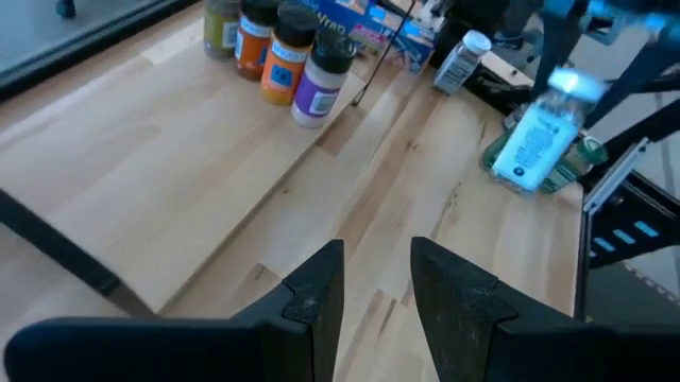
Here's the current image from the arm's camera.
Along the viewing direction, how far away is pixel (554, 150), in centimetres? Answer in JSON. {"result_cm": 28.2}
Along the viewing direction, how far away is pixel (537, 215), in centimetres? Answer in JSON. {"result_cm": 56.3}
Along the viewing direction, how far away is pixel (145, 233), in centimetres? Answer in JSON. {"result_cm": 30.9}
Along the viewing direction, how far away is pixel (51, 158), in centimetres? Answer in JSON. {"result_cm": 31.1}
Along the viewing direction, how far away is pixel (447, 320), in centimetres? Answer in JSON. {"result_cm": 7.6}
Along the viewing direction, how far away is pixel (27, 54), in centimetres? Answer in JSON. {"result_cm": 38.4}
